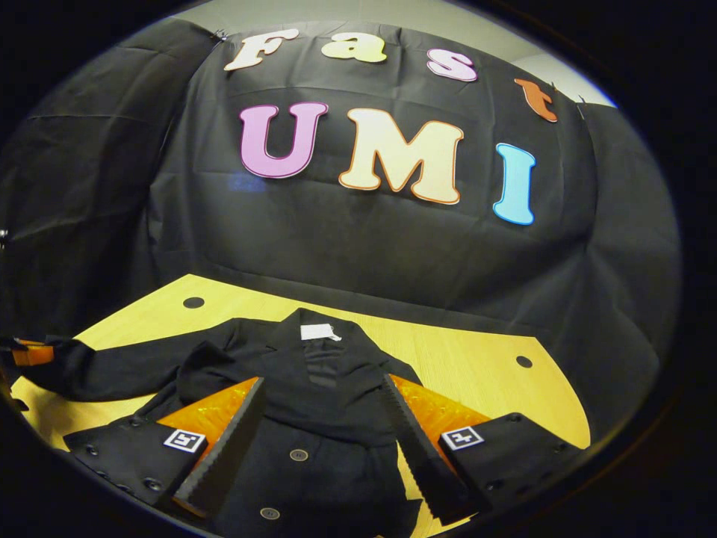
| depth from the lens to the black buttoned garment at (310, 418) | 25.6 cm |
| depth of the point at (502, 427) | 6.6 cm |
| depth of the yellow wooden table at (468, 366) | 45.1 cm |
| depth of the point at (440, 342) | 53.1 cm |
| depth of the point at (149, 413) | 16.8 cm |
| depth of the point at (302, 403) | 28.1 cm |
